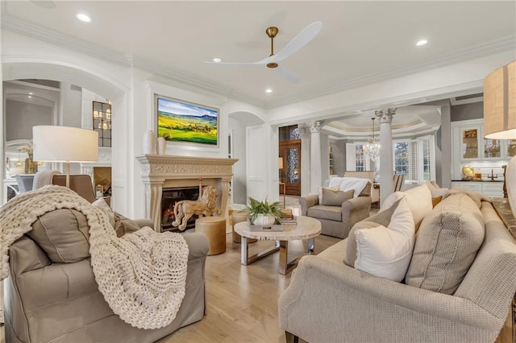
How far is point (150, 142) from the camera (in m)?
3.484
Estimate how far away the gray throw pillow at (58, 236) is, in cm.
124.0
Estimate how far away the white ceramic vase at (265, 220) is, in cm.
257.0
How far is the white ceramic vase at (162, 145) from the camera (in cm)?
363.8
